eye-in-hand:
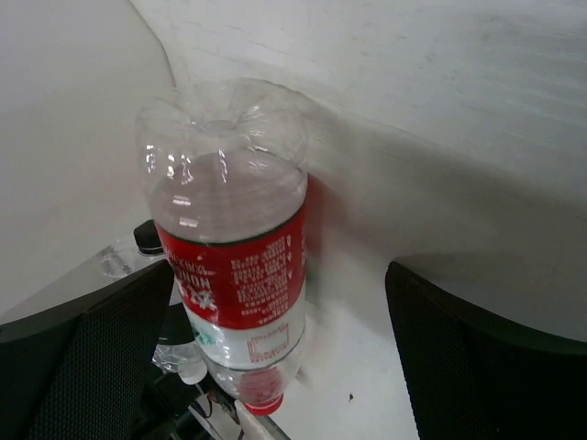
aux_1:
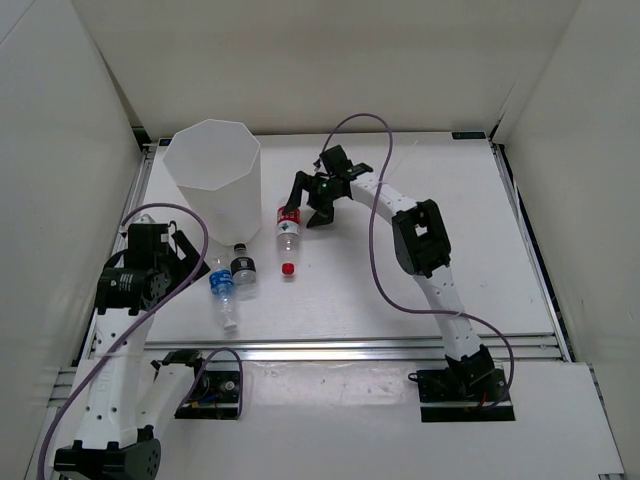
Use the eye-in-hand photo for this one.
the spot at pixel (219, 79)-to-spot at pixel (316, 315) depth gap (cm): 4.9
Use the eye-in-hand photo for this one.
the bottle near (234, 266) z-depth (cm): 13.0
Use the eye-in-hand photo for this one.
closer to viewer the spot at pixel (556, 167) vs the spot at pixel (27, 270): spot at pixel (556, 167)
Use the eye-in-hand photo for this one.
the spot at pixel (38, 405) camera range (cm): 7.2
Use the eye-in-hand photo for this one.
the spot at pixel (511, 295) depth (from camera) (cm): 11.2
